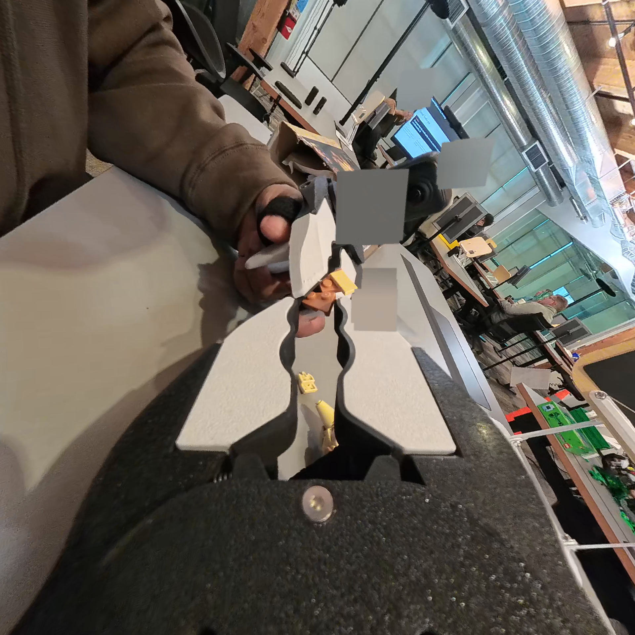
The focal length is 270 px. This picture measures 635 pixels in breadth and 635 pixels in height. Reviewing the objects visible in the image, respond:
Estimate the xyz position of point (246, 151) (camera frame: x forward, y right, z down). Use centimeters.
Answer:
(24.1, -6.4, -15.0)

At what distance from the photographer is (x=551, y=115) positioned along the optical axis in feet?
13.348

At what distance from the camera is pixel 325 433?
0.676ft

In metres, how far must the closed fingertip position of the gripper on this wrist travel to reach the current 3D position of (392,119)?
4.405

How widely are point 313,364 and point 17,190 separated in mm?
243

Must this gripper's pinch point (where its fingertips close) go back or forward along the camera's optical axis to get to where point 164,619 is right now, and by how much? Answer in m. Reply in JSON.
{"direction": "back", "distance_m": 0.107}

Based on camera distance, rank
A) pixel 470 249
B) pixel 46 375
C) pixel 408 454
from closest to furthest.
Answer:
pixel 408 454, pixel 46 375, pixel 470 249

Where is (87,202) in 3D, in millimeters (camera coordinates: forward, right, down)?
(207, -179, -89)

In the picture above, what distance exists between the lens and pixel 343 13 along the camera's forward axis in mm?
4473

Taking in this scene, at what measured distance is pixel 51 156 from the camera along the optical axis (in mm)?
181

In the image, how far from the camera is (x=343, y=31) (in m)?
4.622

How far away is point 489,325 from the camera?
3604 mm

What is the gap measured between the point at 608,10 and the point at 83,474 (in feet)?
17.565

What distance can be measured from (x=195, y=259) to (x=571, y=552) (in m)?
0.657

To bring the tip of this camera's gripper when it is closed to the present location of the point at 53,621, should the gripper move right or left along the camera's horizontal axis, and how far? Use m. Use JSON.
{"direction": "left", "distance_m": 0.039}

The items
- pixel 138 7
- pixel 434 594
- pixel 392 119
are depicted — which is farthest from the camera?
pixel 392 119

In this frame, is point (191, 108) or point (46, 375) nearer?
point (46, 375)

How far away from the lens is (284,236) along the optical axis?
17.1 centimetres

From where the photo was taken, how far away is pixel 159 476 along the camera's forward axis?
57 mm

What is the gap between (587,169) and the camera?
14.354ft

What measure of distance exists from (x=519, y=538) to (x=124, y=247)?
0.263 metres

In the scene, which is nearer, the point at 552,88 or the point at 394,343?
the point at 394,343

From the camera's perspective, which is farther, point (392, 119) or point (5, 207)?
point (392, 119)

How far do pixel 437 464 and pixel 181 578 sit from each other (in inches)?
2.08

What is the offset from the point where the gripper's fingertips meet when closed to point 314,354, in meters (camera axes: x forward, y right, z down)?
(0.138, -0.003, 0.048)

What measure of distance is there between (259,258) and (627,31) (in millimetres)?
5454

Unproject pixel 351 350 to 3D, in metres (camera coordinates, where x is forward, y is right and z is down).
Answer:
(0.094, 0.012, 0.012)
